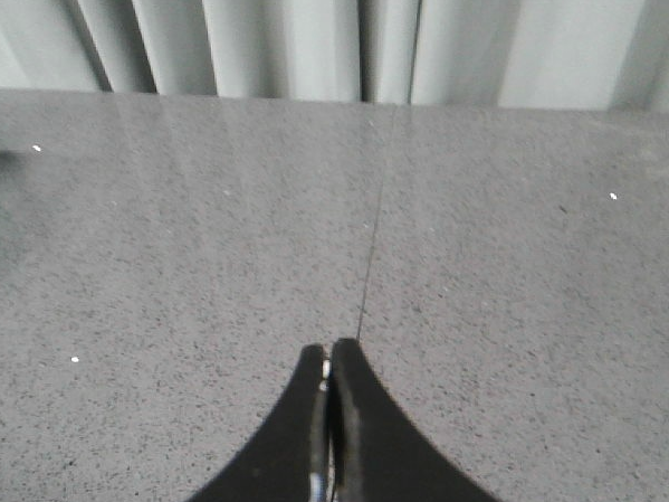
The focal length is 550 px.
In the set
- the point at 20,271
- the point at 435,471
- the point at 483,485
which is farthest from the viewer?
the point at 20,271

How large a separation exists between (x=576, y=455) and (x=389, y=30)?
0.465 m

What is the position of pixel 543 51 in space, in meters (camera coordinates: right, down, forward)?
(0.236, -0.225, 0.624)

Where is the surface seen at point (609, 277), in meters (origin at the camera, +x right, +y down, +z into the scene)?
(0.217, 0.021, 0.443)

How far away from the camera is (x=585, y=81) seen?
2.055 ft

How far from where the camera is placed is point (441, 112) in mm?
642

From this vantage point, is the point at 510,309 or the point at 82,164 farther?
the point at 82,164

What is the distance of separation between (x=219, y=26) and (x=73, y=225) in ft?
0.956

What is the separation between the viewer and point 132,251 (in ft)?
1.603

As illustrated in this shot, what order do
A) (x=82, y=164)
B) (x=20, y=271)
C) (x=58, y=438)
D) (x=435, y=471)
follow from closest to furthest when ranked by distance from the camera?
(x=435, y=471) < (x=58, y=438) < (x=20, y=271) < (x=82, y=164)

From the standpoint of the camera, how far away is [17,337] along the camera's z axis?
0.422 meters

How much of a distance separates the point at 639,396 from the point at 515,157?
0.920 feet

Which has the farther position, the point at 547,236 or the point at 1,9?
the point at 1,9

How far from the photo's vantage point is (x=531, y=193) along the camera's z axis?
525 millimetres

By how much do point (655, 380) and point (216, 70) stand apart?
563 mm

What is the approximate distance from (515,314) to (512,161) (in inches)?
8.13

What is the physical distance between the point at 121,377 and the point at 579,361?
1.045ft

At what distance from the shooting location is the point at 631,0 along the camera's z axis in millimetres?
555

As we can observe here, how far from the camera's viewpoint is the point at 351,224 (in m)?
0.503

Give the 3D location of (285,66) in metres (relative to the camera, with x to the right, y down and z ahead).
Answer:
(-0.062, -0.233, 0.689)

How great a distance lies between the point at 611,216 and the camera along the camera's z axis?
49.7cm

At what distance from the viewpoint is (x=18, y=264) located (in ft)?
1.576
